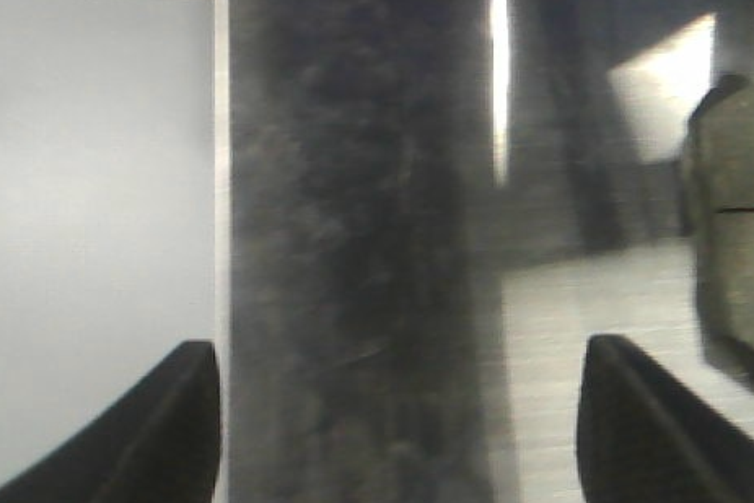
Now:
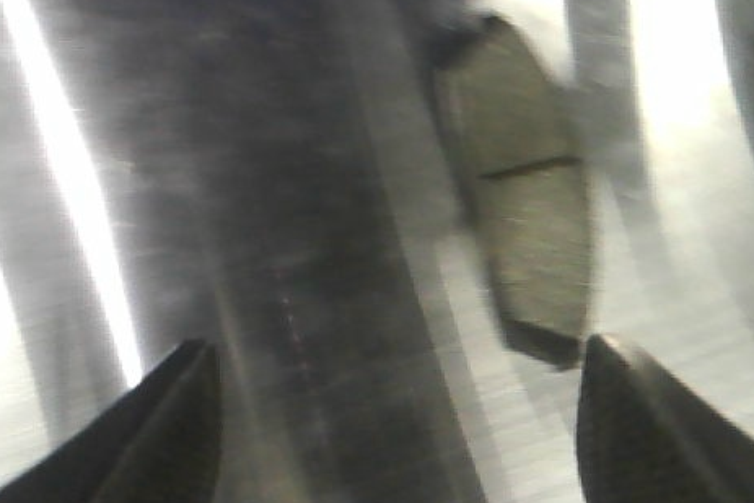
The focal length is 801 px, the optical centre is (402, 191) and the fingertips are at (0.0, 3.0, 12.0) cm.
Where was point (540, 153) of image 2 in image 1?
out of view
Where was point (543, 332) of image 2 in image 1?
out of view
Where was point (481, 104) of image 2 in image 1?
[726, 150]
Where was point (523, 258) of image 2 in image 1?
[745, 286]
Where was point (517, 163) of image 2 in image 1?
[752, 205]
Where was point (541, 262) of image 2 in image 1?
out of view
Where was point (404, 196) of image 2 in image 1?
[637, 212]
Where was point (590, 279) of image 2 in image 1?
out of view
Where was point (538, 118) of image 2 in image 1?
out of view
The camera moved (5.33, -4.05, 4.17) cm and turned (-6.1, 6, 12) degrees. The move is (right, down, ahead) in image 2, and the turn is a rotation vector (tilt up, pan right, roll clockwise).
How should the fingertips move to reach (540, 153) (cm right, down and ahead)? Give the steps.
Same point in image 1: out of view, so can't triangulate
Estimated depth ≈ 26.1 cm
Right of the camera = (x - centre x) * depth / focal length = (540 - 402) * 26.1 / 801 = 4.5 cm
Down from the camera = (y - centre y) * depth / focal length = (153 - 191) * 26.1 / 801 = -1.2 cm
From the fingertips = (right, down, depth) - fingertips = (4.5, -1.2, 26.1) - (0.0, 3.0, 12.0) = (4.5, -4.2, 14.1) cm
Between the fingers? no
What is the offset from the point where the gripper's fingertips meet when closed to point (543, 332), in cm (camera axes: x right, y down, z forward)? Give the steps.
Same point in image 1: out of view, so can't triangulate
Estimated depth ≈ 24.9 cm
Right of the camera = (x - centre x) * depth / focal length = (543 - 402) * 24.9 / 801 = 4.4 cm
Down from the camera = (y - centre y) * depth / focal length = (332 - 191) * 24.9 / 801 = 4.4 cm
From the fingertips = (right, down, depth) - fingertips = (4.4, 4.4, 24.9) - (0.0, 3.0, 12.0) = (4.4, 1.4, 12.9) cm
Between the fingers? no
